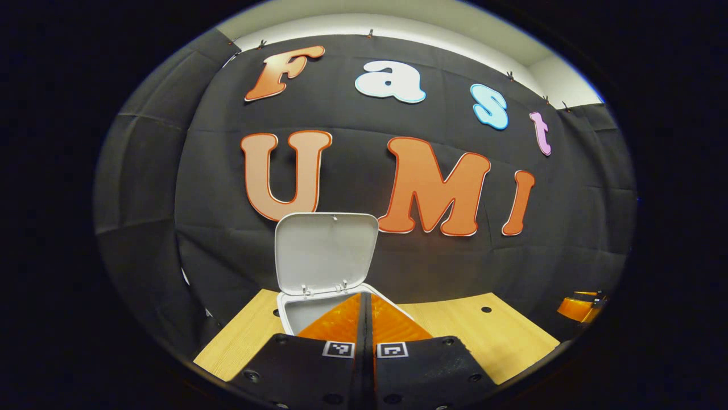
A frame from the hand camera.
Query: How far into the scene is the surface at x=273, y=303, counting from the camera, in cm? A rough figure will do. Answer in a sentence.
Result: The distance from the camera to the surface at x=273, y=303 is 64 centimeters.
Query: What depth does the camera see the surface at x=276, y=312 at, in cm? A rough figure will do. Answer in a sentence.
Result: The depth of the surface at x=276, y=312 is 59 centimeters.
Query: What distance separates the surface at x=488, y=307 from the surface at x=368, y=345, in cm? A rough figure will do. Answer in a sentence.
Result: The Euclidean distance from the surface at x=488, y=307 to the surface at x=368, y=345 measures 95 centimeters.
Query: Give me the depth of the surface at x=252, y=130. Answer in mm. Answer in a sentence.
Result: The surface at x=252, y=130 lies at roughly 481 millimeters from the camera.
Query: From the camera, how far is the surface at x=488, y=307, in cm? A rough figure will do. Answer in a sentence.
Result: The surface at x=488, y=307 appears at a camera distance of 62 centimeters.
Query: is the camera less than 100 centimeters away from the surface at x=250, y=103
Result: Yes
